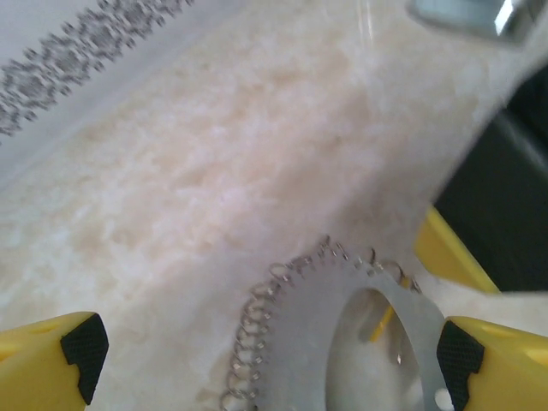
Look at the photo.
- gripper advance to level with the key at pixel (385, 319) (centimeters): 9.1
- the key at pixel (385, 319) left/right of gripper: right
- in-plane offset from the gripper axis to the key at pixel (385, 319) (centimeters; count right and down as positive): 7.3, 8.5
